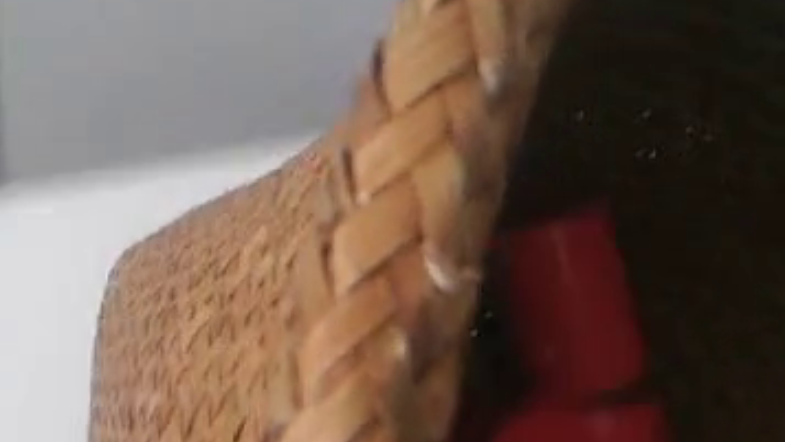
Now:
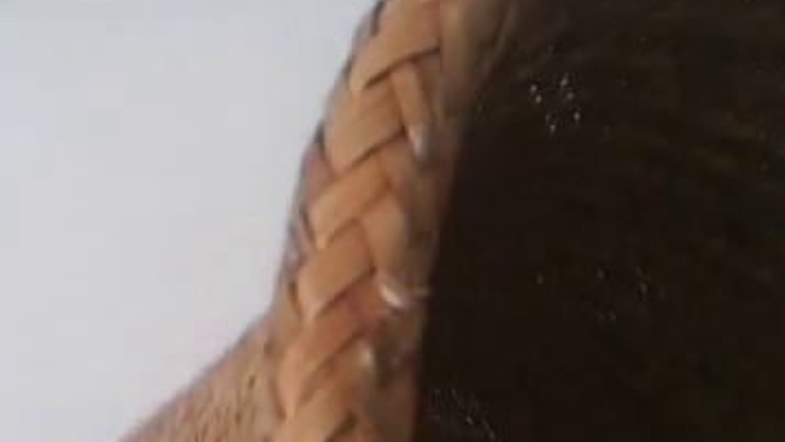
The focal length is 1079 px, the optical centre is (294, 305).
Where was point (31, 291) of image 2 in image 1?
out of view
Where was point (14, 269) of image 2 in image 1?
[62, 439]
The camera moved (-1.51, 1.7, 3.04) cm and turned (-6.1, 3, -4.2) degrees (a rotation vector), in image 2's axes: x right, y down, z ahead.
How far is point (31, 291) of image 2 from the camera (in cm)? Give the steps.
Match in image 1: out of view, so can't triangulate
Estimated depth ~ 52.5 cm
